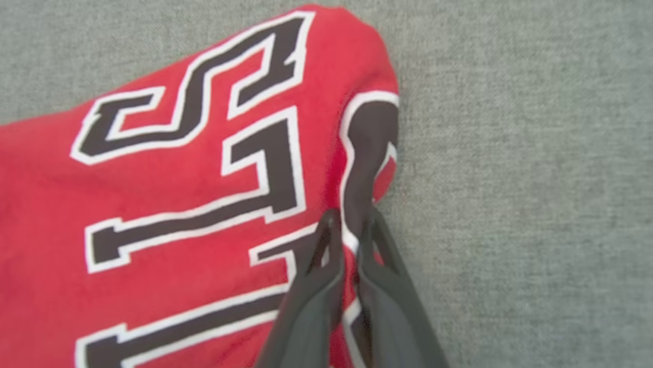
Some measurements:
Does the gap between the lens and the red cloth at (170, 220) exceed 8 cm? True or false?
True

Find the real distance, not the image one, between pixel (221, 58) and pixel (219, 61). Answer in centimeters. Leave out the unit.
0.1

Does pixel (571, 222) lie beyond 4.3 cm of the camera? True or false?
True

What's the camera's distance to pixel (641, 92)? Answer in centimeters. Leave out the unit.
9.0

